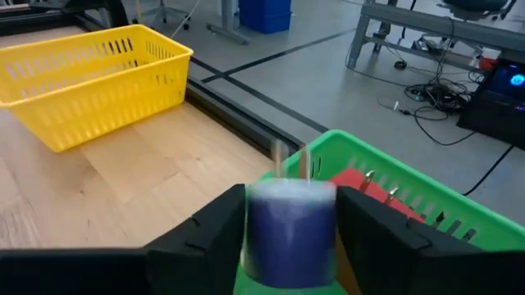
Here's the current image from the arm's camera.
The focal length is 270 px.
### Is the gripper pointing at the green basket at pixel column 472, row 224 tightly enough, meaning within 4 centimetres?
no

### Is the gripper pointing at the red plug block at pixel column 350, row 177 tightly enough, meaning within 2 centimetres?
no

### I want to touch the yellow basket at pixel column 83, row 102. How should I move, in my own frame? [cm] Reply in plain English.
15.2 centimetres left, 1.8 centimetres up and 10.8 centimetres forward in the hand's frame.

### In this picture, how far from the camera is the red plug block at pixel column 350, row 177? [cm] Tell me briefly.
About 13.6 centimetres.

